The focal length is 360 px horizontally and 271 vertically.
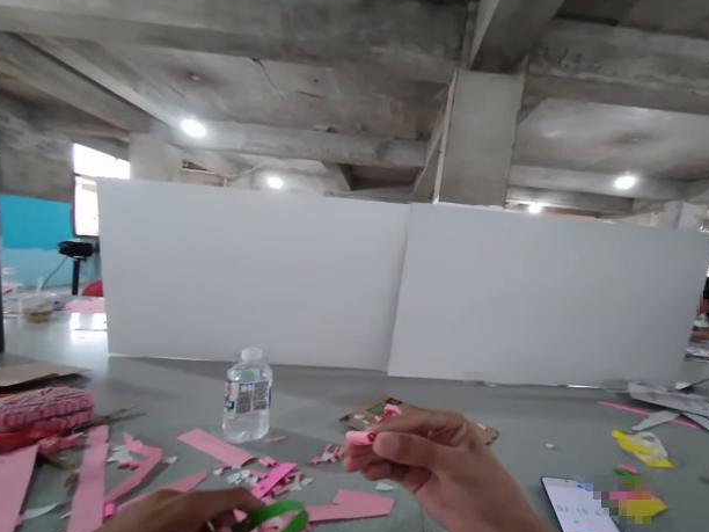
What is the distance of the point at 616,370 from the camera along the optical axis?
93.6 centimetres

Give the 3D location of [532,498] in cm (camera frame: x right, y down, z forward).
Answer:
(25.1, 43.8, 45.0)

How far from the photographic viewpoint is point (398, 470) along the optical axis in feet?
0.776

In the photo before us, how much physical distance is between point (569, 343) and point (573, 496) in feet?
1.859

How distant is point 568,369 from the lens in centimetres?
93.2

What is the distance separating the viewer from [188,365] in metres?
1.012

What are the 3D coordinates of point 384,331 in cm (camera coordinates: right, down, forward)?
(8.7, 23.7, 97.6)

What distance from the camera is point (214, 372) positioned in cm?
95.1

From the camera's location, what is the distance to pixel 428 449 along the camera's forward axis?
7.68 inches

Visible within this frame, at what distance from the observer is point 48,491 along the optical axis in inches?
20.59

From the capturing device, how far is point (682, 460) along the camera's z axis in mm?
562

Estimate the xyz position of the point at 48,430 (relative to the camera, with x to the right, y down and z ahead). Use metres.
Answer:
(-0.510, 0.375, 0.689)

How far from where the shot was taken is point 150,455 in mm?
603
